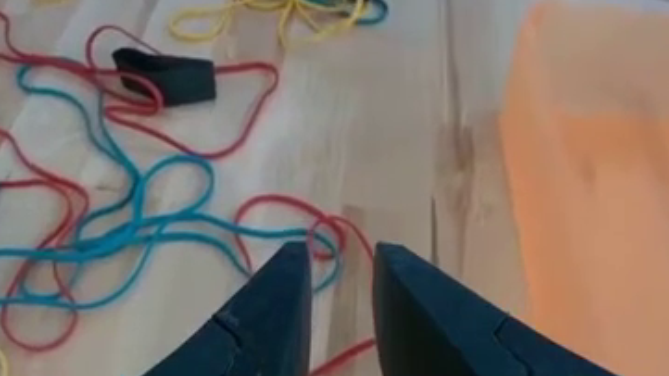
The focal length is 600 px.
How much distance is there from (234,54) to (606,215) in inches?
8.67

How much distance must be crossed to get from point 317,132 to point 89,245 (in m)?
0.129

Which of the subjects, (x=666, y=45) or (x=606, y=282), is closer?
(x=606, y=282)

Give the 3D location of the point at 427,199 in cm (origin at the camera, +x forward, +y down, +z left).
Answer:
(30.8, 0.5, -4.6)

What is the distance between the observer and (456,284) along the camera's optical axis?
90 mm

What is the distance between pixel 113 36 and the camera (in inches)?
13.85

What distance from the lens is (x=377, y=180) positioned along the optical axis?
31.1 cm

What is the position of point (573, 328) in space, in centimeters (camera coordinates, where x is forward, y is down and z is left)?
(27.5, 6.2, -10.5)

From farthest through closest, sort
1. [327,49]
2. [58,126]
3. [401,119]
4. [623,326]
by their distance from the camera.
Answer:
[327,49]
[401,119]
[58,126]
[623,326]

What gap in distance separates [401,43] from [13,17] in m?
0.236

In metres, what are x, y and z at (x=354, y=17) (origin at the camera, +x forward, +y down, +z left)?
(0.381, -0.108, -0.012)

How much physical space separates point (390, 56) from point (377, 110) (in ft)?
0.150

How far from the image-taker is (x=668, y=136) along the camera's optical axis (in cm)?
35.0

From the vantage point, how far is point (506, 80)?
1.196 ft

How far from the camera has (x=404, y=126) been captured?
334 mm

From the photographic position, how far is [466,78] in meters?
0.362

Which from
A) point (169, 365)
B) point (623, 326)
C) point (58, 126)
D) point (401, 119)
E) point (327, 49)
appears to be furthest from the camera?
point (327, 49)

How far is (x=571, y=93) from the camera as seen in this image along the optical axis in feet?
1.160

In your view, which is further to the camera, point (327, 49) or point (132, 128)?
point (327, 49)

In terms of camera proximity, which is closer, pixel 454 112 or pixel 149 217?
pixel 149 217

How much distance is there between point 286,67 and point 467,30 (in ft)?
0.400

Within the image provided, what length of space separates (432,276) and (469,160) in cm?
24.2

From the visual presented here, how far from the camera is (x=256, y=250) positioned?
280 millimetres
